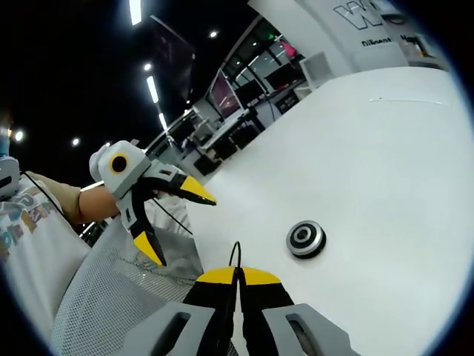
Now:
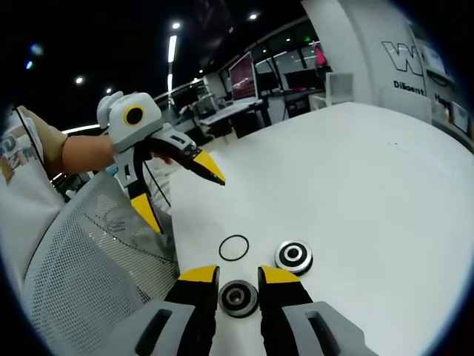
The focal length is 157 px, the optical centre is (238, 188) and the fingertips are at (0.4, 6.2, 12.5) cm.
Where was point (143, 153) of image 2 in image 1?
[142, 194]
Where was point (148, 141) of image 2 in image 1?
[142, 181]
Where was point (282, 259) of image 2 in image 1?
[293, 242]
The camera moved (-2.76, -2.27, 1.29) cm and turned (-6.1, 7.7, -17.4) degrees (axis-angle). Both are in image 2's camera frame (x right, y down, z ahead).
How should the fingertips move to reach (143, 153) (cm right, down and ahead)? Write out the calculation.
In image 1: (142, 194)
Lens distortion: too large to triangulate
Depth by eye ≈ 19.7 cm
Right of the camera ≈ -14.1 cm
Down from the camera ≈ -5.2 cm
From the fingertips = (right, down, depth) − fingertips = (-14.1, -5.2, 19.7) − (0.4, 6.2, 12.5) = (-14.5, -11.4, 7.2) cm
Would the fingertips close on that exact spot? no
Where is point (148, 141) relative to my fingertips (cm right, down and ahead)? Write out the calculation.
In image 1: (142, 181)
Lens distortion: too large to triangulate
Depth by eye ≈ 18.7 cm
Right of the camera ≈ -12.7 cm
Down from the camera ≈ -6.6 cm
From the fingertips = (right, down, depth) − fingertips = (-12.7, -6.6, 18.7) − (0.4, 6.2, 12.5) = (-13.1, -12.8, 6.2) cm
Would the fingertips close on that exact spot? no
